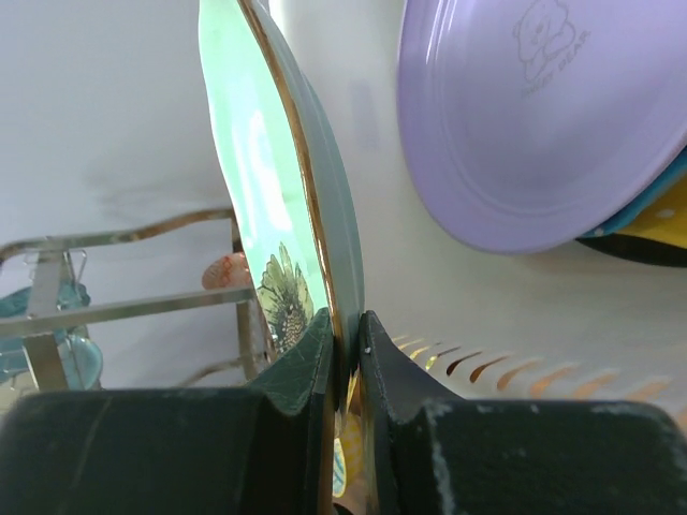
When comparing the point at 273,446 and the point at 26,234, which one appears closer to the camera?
the point at 273,446

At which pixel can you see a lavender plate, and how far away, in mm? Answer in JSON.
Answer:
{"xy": [547, 129], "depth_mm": 190}

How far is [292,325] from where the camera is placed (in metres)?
0.203

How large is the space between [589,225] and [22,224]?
777 mm

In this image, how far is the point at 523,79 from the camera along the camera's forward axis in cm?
20.1

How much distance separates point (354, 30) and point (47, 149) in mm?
435

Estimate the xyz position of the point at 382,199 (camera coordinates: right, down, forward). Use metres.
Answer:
(0.019, -0.041, 0.267)

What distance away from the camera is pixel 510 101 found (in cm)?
21.0

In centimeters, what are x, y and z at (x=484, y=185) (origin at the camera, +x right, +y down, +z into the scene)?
(7.0, -4.2, 22.1)

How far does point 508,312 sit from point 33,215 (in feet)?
2.272

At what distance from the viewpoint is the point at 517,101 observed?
20.5cm

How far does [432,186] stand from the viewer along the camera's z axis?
25.1 centimetres

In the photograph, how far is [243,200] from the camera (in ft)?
0.674

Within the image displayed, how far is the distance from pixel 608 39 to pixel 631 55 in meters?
0.014

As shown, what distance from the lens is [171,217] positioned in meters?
0.739

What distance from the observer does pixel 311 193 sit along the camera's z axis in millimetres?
111

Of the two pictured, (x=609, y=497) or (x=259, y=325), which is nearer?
(x=609, y=497)

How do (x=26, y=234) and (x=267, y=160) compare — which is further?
(x=26, y=234)
